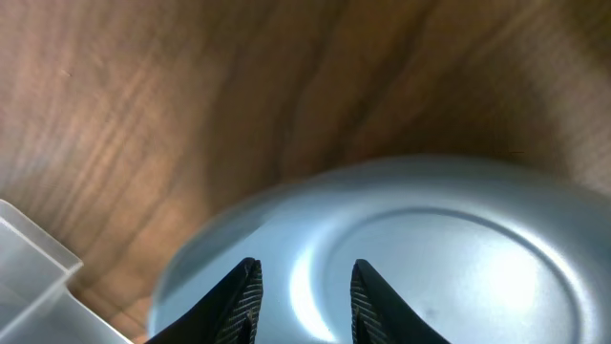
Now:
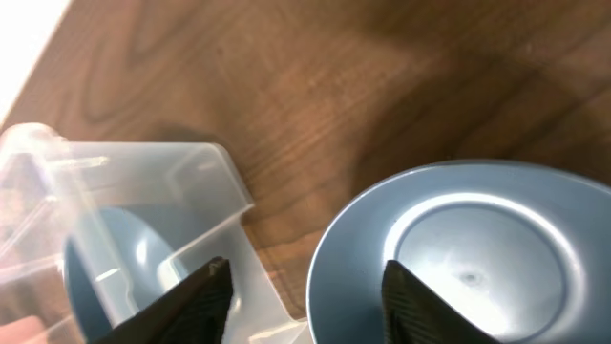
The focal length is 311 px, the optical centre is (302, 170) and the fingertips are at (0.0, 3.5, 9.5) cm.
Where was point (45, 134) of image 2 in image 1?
out of view
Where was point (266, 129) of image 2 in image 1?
[42, 157]
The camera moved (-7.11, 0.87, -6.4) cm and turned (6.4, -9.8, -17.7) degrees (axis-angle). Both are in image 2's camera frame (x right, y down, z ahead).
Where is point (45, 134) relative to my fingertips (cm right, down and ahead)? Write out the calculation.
Match in image 1: out of view, so can't triangulate
Estimated depth: about 14.6 cm
Right of the camera: about -12.3 cm
Down from the camera: about -1.7 cm
Offset = (right, down, depth) - fingertips = (-12.3, -1.7, 14.6) - (0.0, 3.5, 9.5) = (-12.3, -5.2, 5.1) cm
If I closed now, would that point be between the fingertips? no
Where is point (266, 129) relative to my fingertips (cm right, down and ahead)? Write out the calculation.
Match in image 1: (42, 157)
Lens distortion: small
Without the rotation = (42, 157) rotated by (-6.4, 9.8, 17.7) degrees = (132, 129)
Shift in x = 132 - 266 = -134 px
Pixels from centre = 132 - 302 = -170 px
Depth = (focal length * move right - pixels from centre * move ahead) / shift = (311 * (-7.11) - (-170) * (-6.4)) / (-134) = (-2211.21 - 1088) / (-134) = -3299.21 / (-134) = 24.6 cm
Right of the camera = (x - centre x) * depth / focal length = (266 - 302) * 24.6 / 311 = -2.8 cm
Down from the camera = (y - centre y) * depth / focal length = (129 - 170) * 24.6 / 311 = -3.2 cm
Offset = (right, down, depth) - fingertips = (-2.8, -3.2, 24.6) - (0.0, 3.5, 9.5) = (-2.8, -6.7, 15.1) cm
If I closed now, would that point be between the fingertips? no
